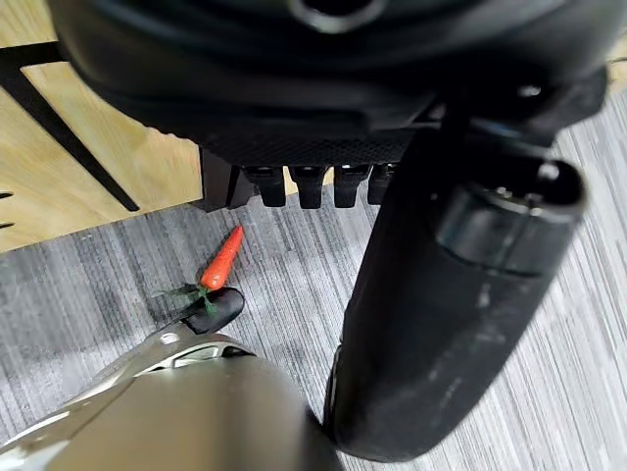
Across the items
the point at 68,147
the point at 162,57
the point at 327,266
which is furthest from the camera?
the point at 327,266

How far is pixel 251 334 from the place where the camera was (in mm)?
624

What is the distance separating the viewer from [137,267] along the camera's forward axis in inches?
23.04

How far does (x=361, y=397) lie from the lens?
74mm

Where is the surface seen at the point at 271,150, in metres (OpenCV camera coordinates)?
(-0.016, -0.028, 0.083)

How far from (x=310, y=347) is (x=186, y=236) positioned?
35.4cm

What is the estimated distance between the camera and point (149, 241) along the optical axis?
1.946 ft

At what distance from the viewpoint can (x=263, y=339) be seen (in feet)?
2.07

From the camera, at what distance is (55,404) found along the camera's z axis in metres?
0.54

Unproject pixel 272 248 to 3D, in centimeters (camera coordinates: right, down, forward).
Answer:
(-12.4, -0.1, 65.6)

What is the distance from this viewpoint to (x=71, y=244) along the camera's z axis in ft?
1.84

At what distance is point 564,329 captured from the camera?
0.91 meters

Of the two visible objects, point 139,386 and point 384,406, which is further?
point 139,386

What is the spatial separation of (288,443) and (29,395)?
719mm

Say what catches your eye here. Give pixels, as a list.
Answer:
- orange carrot (222, 257)

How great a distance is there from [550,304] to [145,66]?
1123 mm

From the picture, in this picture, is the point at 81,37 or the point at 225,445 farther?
the point at 225,445

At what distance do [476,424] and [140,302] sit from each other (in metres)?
0.84
